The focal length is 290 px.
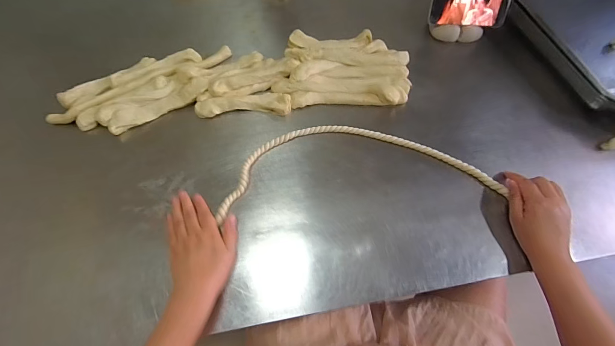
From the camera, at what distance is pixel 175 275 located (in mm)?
387

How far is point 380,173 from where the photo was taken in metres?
0.487

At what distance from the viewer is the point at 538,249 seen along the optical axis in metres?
0.412

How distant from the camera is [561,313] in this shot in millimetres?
388

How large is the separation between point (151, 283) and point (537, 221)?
1.813 feet

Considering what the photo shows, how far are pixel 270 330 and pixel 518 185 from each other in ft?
1.554

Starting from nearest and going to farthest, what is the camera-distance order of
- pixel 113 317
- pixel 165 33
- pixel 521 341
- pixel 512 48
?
1. pixel 113 317
2. pixel 512 48
3. pixel 165 33
4. pixel 521 341

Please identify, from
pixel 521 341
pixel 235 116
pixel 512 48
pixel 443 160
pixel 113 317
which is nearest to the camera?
pixel 113 317

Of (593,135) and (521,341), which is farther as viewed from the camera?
(521,341)

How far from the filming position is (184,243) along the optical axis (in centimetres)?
41.2

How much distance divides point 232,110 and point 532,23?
2.051 feet

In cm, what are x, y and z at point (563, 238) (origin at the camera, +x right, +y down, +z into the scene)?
(35.9, 9.2, 41.1)

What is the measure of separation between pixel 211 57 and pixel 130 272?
42.0cm

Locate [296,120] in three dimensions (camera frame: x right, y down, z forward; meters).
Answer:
(-0.021, -0.096, 0.538)

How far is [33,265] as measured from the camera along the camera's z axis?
43.3cm

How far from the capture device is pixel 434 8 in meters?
0.615

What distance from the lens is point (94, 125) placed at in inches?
20.75

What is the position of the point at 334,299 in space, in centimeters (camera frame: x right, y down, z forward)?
(3.9, 18.0, 41.8)

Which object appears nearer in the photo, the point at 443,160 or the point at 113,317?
the point at 113,317

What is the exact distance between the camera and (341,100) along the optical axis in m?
0.548

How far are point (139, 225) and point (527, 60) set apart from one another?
2.655ft

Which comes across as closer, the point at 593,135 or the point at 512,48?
the point at 593,135

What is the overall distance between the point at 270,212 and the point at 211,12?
1.818ft
